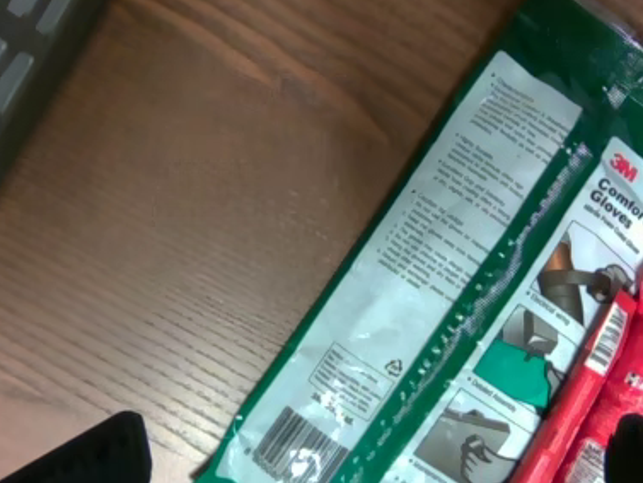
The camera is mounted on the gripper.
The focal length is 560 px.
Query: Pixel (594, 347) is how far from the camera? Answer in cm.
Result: 24.5
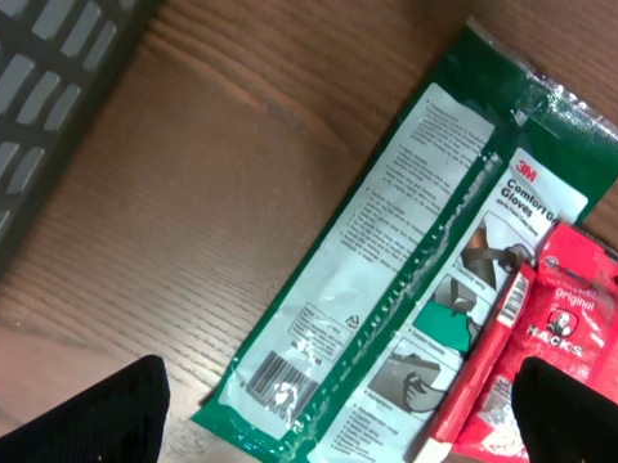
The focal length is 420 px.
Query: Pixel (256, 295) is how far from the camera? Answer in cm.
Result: 27.5
